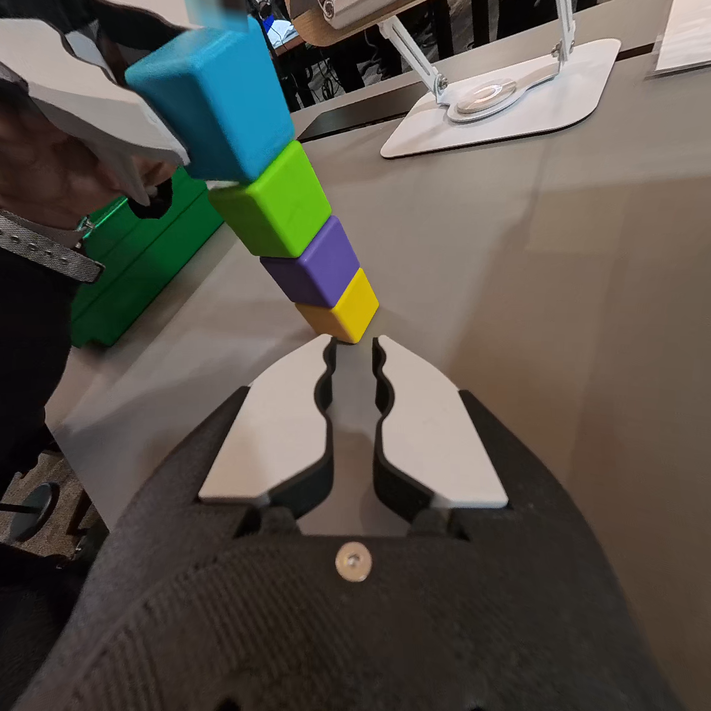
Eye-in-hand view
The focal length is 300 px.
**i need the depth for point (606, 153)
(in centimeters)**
23.5 cm

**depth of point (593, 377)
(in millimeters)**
153 mm

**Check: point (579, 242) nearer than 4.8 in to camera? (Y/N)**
N

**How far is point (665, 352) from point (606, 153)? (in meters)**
0.187 m

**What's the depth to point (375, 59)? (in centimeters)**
145.7 cm

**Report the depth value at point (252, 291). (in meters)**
0.334 m

